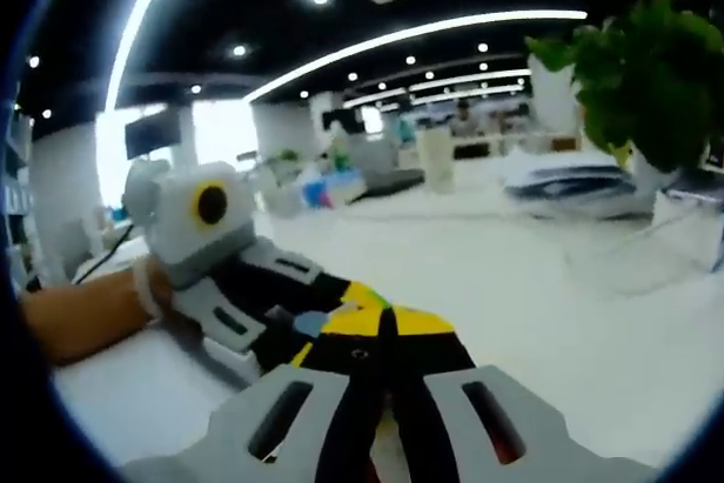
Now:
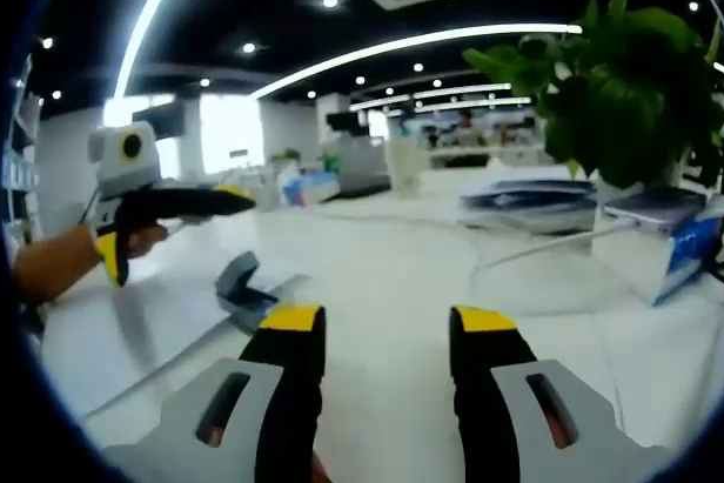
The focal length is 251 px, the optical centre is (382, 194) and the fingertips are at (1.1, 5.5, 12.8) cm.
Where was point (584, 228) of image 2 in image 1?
[635, 211]
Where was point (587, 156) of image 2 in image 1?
[644, 144]
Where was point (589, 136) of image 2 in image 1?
[649, 127]
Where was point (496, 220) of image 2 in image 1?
[552, 209]
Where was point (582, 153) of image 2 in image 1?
[640, 140]
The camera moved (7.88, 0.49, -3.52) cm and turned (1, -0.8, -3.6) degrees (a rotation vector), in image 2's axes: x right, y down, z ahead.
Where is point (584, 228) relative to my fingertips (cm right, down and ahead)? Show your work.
Match in image 1: (635, 211)
Lens distortion: too large to triangulate
Depth ≈ 22.0 cm
Right of the camera ≈ 23.6 cm
Down from the camera ≈ 4.0 cm
Offset = (right, down, depth) − fingertips = (23.6, 4.0, 22.0) − (1.1, 5.5, 12.8) = (22.5, -1.5, 9.2) cm
If I closed now, would that point be between the fingertips? no
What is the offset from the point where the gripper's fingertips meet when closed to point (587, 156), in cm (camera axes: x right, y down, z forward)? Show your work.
Match in image 1: (644, 144)
Lens distortion: too large to triangulate
Depth ≈ 16.9 cm
Right of the camera ≈ 18.6 cm
Down from the camera ≈ -3.4 cm
Offset = (right, down, depth) − fingertips = (18.6, -3.4, 16.9) − (1.1, 5.5, 12.8) = (17.5, -8.9, 4.1) cm
If I closed now, would that point be between the fingertips? no
